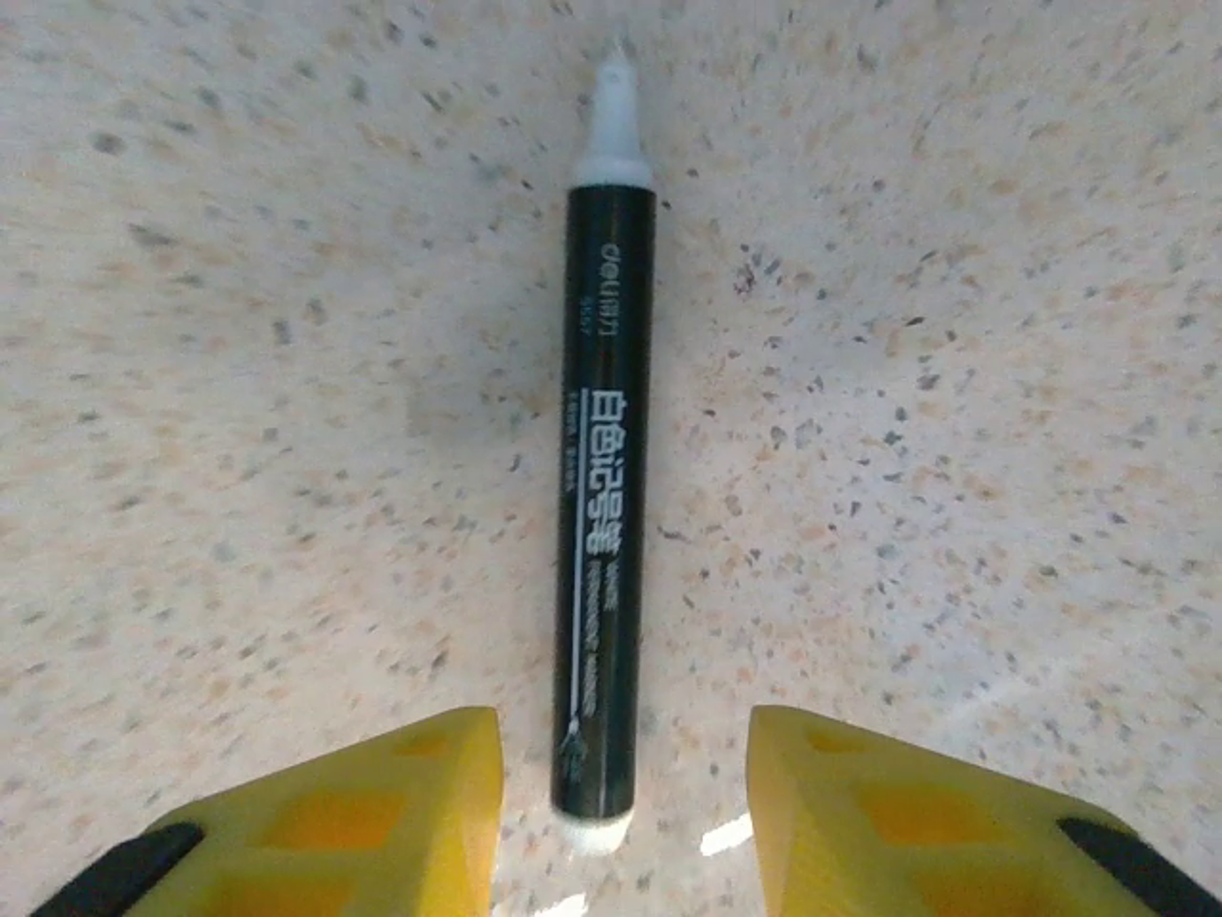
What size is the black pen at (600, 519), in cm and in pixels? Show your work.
Physical size ~ 13.7 cm
Edges: (591, 851), (615, 56)
Size in pixels = sqrt((615 - 591)**2 + (851 - 56)**2) = 795 px
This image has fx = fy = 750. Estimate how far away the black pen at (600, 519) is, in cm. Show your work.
Distance from the camera = focal length * physical size / size in pixels = 750 * 13.7 / 795 = 12.9 cm
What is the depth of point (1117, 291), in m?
0.141
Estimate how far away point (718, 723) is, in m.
0.145
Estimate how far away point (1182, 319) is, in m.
0.143
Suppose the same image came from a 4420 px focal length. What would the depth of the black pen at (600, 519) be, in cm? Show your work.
Distance from the camera = focal length * physical size / size in pixels = 4420 * 13.7 / 795 = 76.2 cm
